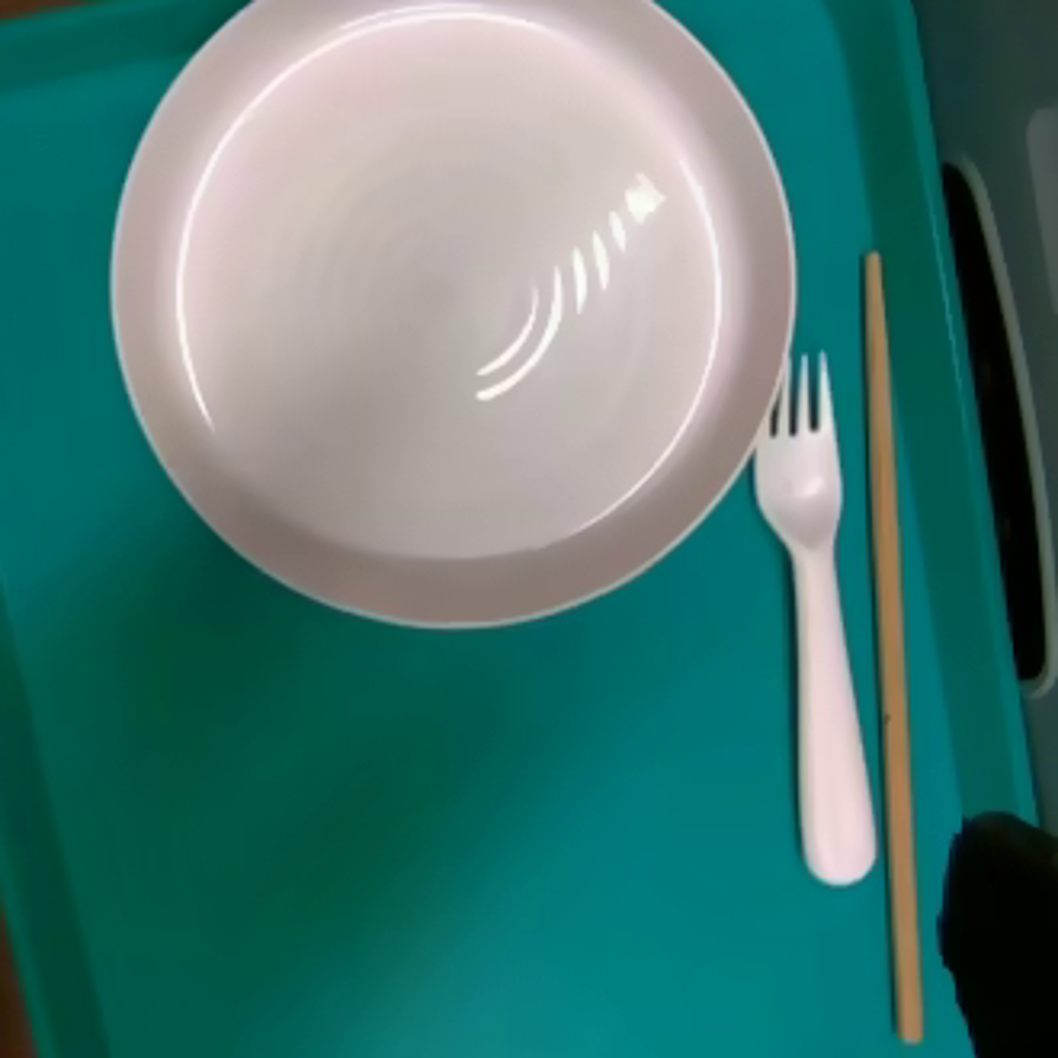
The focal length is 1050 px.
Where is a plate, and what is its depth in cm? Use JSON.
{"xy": [456, 274], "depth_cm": 29.7}
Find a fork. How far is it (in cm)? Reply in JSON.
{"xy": [825, 642], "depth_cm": 30.2}
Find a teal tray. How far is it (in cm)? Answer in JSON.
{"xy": [68, 838], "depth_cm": 31.2}
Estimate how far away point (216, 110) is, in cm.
28.4
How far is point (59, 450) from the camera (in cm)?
30.5
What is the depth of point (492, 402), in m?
0.300
